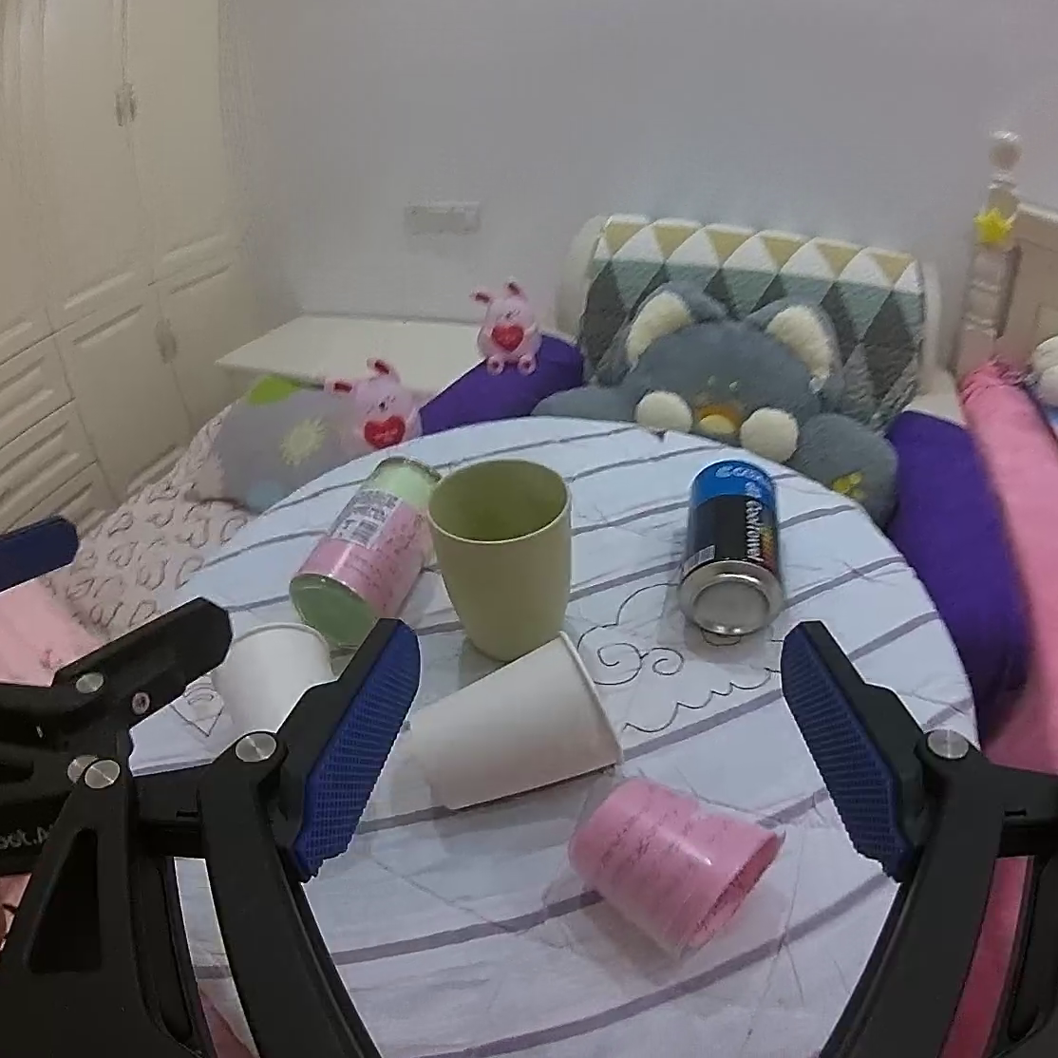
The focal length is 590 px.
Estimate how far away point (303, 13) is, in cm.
113.2
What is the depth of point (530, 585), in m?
0.302
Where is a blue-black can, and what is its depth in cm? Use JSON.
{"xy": [731, 566], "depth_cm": 32.5}
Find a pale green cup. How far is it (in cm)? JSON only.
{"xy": [500, 519], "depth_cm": 34.6}
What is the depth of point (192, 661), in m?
0.113
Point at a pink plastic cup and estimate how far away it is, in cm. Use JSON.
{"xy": [679, 866], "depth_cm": 18.3}
